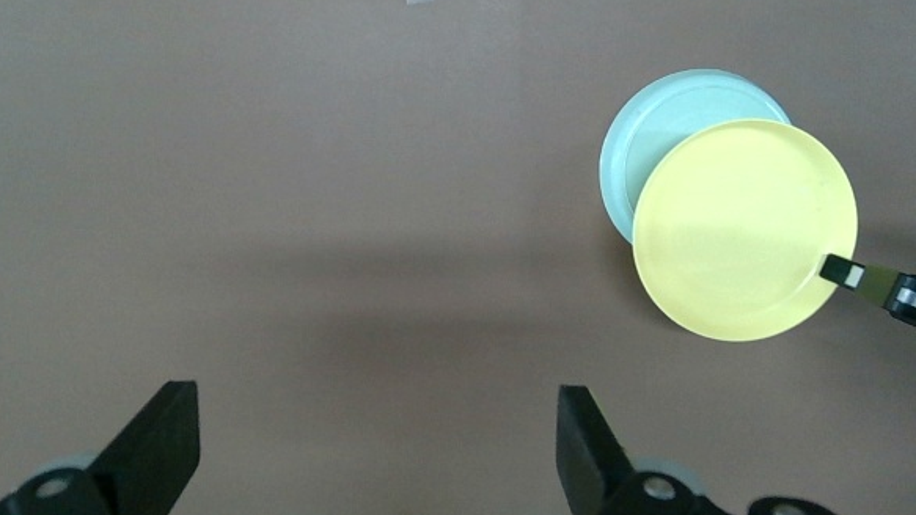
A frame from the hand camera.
fingertips—the yellow plate at (747, 204) distance? Tell me briefly.
About 0.430 m.

